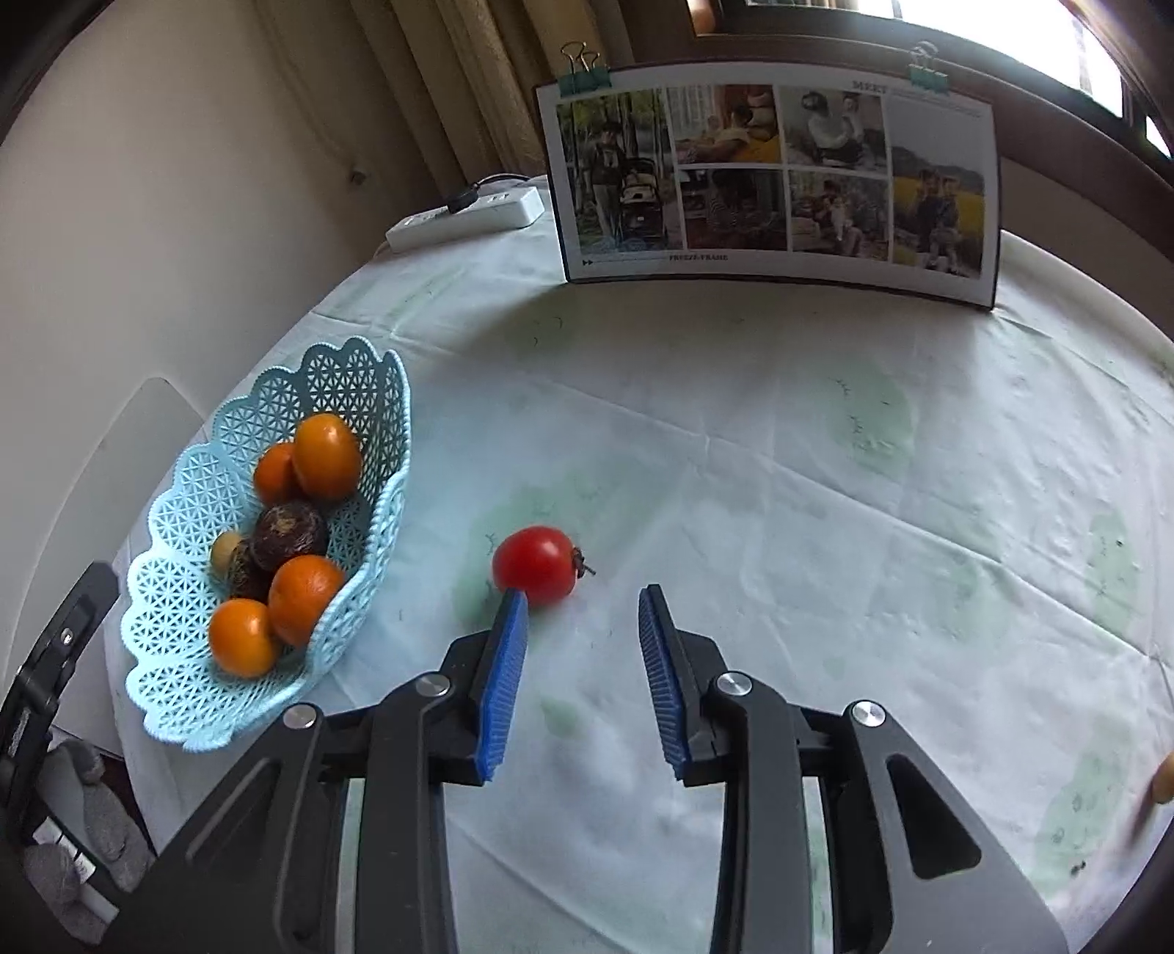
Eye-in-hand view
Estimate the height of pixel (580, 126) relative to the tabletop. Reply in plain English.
It's 10 centimetres up.
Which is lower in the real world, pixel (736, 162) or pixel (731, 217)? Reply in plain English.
It's pixel (731, 217).
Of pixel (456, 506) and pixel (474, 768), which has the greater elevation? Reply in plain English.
Pixel (474, 768) is higher.
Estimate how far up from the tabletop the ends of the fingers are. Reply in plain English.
The tips are 2 centimetres up.
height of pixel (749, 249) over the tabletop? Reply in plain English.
It's 2 centimetres up.
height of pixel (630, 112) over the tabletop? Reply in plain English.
It's 11 centimetres up.
